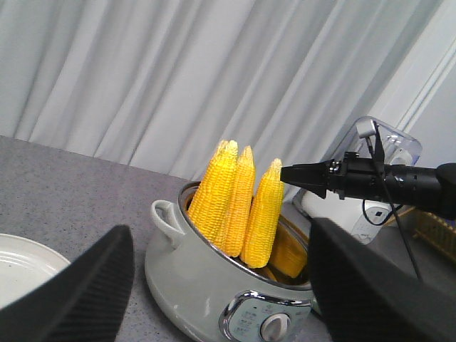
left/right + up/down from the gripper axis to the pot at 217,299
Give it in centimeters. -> Right by 0.2 cm, then down by 23.5 cm.
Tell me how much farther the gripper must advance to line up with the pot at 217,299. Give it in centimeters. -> Approx. 22.2 cm.
